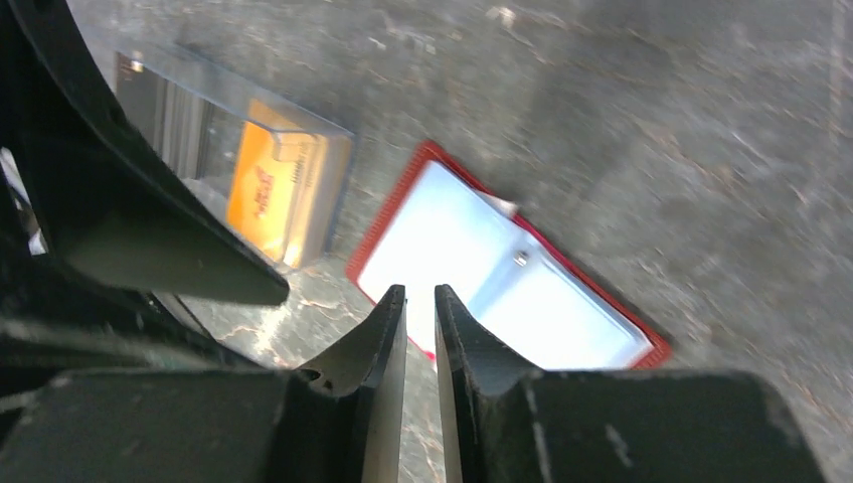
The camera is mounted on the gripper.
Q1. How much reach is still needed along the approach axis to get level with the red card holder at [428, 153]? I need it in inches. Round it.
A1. Approximately 4 inches.

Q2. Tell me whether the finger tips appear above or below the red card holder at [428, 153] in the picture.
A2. Below.

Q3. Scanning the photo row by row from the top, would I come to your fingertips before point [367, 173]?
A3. No.

